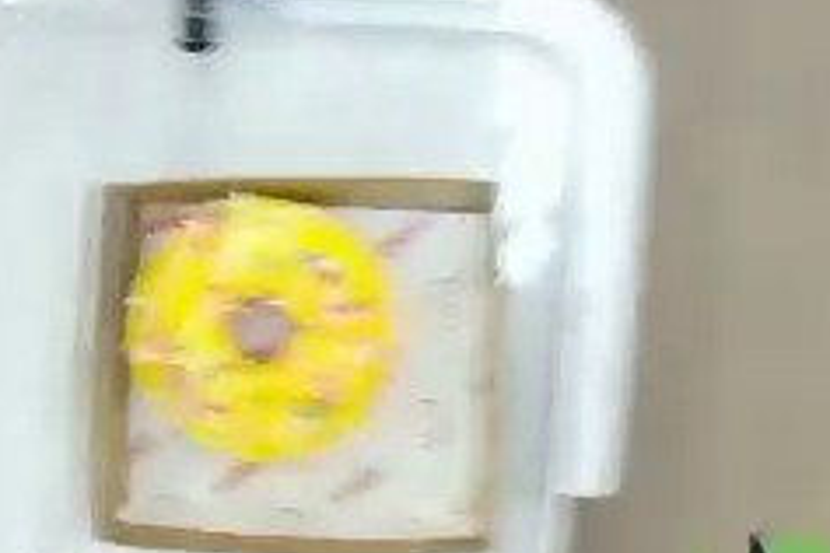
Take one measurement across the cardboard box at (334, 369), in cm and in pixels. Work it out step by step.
Actual size ≈ 14.3 cm
Opposite edges: (96, 369), (499, 369)
Size in pixels = 499 - 96 = 403 px
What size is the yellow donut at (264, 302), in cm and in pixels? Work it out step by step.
Actual size ≈ 9.3 cm
Opposite edges: (127, 330), (393, 330)
Size in pixels = 393 - 127 = 266 px
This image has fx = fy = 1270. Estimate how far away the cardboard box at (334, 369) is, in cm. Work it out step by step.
Distance from the camera = focal length * actual size / size in pixels = 1270 * 14.3 / 403 = 45.1 cm
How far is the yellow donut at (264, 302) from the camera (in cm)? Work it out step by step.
Distance from the camera = focal length * actual size / size in pixels = 1270 * 9.3 / 266 = 44.4 cm
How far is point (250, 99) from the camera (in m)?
0.455
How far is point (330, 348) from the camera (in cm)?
43.0
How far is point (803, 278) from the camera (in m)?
0.450
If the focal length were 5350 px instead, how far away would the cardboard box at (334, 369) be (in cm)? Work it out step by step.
Distance from the camera = focal length * actual size / size in pixels = 5350 * 14.3 / 403 = 189.8 cm
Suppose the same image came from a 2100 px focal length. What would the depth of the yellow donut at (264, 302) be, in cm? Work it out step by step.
Distance from the camera = focal length * actual size / size in pixels = 2100 * 9.3 / 266 = 73.4 cm
